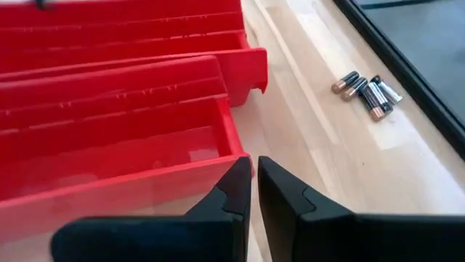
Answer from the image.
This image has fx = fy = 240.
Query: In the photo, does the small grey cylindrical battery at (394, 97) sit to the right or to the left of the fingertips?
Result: right
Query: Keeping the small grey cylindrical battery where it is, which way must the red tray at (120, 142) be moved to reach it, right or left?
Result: right
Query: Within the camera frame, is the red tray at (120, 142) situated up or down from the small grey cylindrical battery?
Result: down
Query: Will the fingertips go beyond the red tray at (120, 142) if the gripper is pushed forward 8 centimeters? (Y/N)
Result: N
